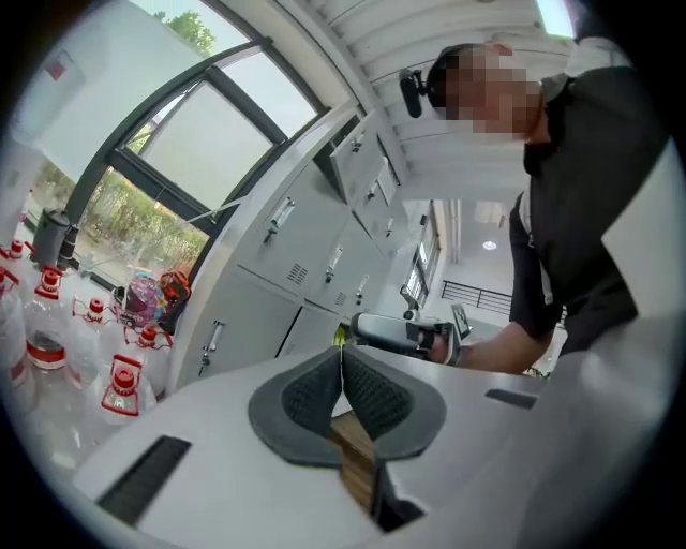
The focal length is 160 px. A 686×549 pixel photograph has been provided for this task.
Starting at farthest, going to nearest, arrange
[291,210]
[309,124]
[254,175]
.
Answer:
1. [309,124]
2. [254,175]
3. [291,210]

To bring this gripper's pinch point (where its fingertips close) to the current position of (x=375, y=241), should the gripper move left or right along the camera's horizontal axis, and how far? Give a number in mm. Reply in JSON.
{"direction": "right", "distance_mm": 196}

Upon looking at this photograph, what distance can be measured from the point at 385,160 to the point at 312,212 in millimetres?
717

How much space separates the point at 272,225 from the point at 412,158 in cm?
212.9

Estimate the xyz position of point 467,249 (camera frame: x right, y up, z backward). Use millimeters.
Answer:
(5230, 906, -5691)

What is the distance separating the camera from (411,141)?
1.531 meters

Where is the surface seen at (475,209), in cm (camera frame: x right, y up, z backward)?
(412.9, 190.5, -398.6)

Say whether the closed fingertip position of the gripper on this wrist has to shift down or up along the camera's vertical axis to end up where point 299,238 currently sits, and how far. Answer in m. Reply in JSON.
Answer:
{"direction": "up", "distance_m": 0.174}

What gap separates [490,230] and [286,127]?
6361mm

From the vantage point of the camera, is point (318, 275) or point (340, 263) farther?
point (340, 263)

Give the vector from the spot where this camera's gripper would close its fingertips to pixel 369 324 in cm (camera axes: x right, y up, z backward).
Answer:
(2.3, -0.7, -6.6)

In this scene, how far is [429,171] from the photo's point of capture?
177.3 cm

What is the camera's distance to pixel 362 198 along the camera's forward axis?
2.607ft

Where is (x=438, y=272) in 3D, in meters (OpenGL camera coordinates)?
(3.740, -0.070, -5.682)

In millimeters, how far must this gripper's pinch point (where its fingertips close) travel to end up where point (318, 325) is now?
654

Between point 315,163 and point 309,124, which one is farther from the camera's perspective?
point 309,124

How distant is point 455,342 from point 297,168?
0.650 meters

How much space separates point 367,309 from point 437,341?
865 mm

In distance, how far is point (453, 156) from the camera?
1.409 m

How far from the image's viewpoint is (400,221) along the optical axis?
116.0 centimetres

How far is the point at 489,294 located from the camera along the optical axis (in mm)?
4932

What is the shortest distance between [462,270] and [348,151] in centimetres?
729.8

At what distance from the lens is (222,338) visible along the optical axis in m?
0.428

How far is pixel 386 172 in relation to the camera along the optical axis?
0.902 meters

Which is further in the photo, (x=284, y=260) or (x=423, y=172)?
(x=423, y=172)

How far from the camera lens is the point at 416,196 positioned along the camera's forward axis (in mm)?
1880

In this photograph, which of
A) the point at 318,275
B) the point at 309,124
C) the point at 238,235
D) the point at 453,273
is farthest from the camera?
the point at 453,273
